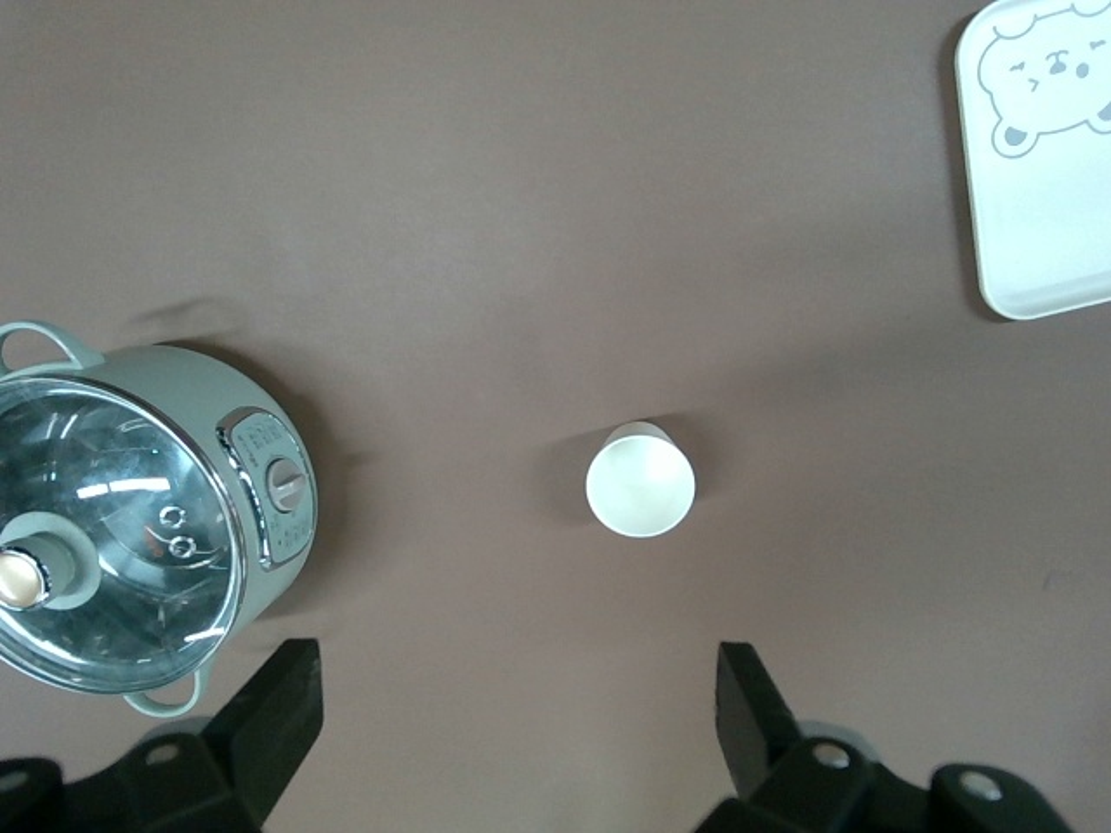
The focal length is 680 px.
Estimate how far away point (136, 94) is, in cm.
52.4
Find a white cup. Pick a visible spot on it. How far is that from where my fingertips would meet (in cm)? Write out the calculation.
Where the fingertips would meet: pixel (518, 678), depth ≈ 16.4 cm
White cup: pixel (637, 478), depth ≈ 48.3 cm
Forward = object depth - fingertip depth = 48.3 - 16.4 = 31.9 cm
Right of the fingertips ≈ 6.5 cm
Down from the fingertips ≈ -2.4 cm
Distance = √(forward² + right² + down²) = √(31.9² + 6.5² + (-2.4)²) = 32.6 cm
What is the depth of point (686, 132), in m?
0.498
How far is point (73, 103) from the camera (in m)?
0.529
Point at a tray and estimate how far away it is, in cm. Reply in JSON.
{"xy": [1032, 56], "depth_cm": 46.5}
